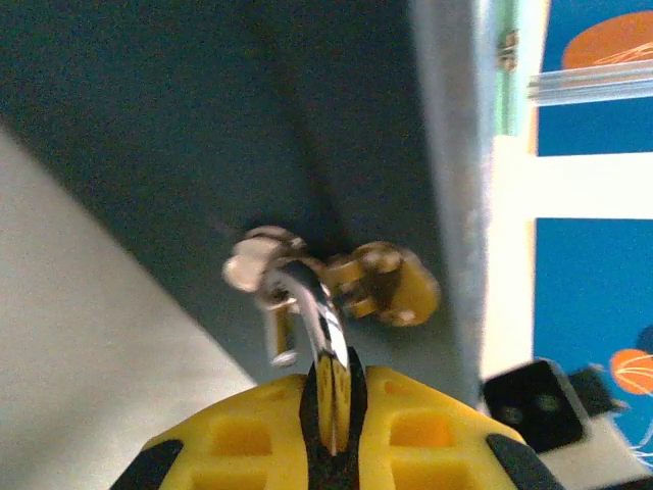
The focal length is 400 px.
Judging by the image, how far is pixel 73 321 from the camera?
0.08 metres

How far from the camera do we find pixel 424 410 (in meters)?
0.07

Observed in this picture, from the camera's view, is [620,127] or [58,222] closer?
[58,222]

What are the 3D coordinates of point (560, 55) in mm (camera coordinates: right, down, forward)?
(378, -305, 642)

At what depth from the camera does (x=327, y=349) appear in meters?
0.07

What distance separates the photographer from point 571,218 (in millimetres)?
646

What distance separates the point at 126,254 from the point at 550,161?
0.74 metres

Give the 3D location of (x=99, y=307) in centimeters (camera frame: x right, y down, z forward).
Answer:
(-5.0, 1.4, 8.7)

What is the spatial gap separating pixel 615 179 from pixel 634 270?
14.9 centimetres

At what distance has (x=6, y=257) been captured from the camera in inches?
2.76

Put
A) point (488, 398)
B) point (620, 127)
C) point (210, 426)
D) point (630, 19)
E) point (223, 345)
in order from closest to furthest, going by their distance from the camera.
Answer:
1. point (210, 426)
2. point (223, 345)
3. point (488, 398)
4. point (630, 19)
5. point (620, 127)

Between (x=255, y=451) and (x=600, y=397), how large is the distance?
0.645 ft

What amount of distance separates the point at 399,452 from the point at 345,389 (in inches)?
0.63

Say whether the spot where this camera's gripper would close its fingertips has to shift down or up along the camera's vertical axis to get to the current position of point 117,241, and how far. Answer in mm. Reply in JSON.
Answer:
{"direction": "up", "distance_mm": 36}

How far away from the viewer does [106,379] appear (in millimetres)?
89

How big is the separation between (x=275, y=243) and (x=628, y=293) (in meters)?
0.70

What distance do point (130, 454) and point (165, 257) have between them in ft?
0.16

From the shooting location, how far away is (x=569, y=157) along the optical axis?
2.202 feet

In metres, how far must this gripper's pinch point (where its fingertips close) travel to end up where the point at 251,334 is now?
0.03

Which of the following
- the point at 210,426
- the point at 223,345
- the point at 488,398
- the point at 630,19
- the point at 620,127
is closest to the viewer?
the point at 210,426

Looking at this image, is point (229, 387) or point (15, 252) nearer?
point (15, 252)

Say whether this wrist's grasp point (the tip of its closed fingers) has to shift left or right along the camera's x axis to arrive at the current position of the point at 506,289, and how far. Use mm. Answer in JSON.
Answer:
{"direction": "right", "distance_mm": 292}

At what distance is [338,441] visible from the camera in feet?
0.24

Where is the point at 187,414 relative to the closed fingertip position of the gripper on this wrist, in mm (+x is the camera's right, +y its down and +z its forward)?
(-41, 14, 20)

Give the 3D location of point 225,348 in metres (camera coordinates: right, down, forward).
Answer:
(-0.031, 0.032, 0.123)

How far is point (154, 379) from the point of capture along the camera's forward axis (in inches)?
4.00
